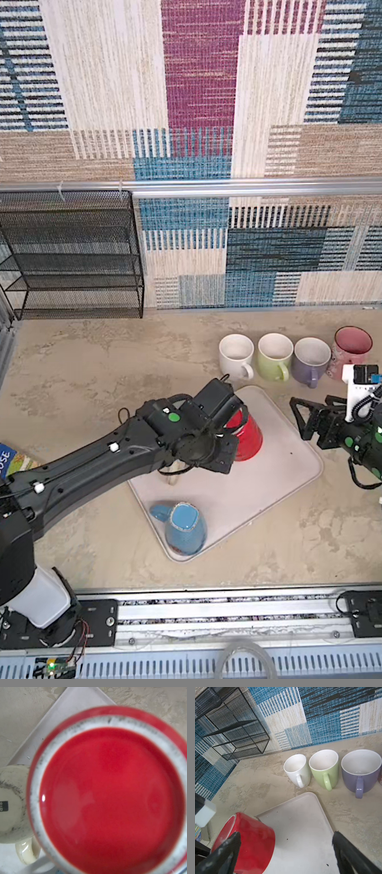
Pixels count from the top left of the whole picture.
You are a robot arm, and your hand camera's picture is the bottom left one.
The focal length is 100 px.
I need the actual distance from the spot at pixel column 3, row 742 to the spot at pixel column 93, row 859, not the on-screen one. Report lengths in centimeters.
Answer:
roughly 24 centimeters
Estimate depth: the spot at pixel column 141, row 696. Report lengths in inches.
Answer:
Looks like 10 inches.
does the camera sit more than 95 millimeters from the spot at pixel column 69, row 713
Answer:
Yes.
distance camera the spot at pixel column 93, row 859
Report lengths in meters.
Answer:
0.07 meters or so.
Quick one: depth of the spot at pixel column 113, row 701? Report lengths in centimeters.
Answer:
The camera is 22 centimeters from the spot at pixel column 113, row 701.
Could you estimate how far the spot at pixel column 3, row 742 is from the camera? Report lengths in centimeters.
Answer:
Close to 20 centimeters.
